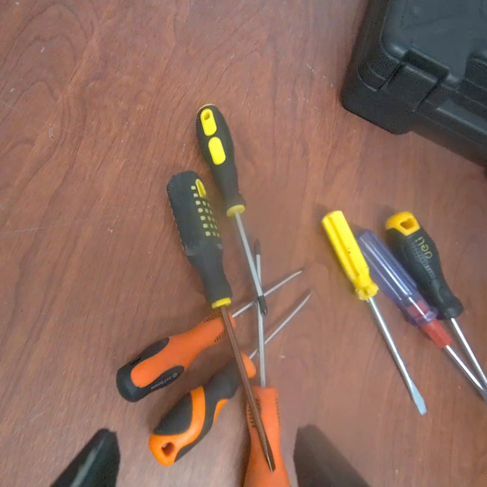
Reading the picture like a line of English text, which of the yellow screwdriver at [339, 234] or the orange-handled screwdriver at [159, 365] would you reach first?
The orange-handled screwdriver.

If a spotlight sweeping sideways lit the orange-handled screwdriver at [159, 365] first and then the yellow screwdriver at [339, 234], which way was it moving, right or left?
Right.

